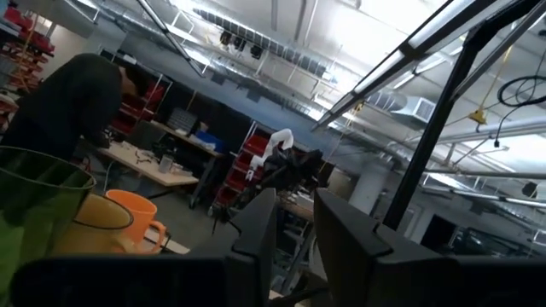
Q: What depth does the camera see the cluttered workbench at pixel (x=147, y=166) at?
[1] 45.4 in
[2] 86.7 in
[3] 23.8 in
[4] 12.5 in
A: [2] 86.7 in
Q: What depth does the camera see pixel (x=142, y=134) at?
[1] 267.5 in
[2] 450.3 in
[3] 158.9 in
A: [3] 158.9 in
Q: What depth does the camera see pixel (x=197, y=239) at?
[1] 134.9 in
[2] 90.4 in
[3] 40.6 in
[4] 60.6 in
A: [1] 134.9 in
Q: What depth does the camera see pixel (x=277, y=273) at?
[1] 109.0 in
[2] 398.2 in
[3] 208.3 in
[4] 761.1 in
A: [1] 109.0 in
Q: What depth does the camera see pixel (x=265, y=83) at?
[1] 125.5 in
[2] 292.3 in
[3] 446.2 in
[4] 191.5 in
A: [4] 191.5 in
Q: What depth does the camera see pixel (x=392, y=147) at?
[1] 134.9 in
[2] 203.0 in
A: [2] 203.0 in
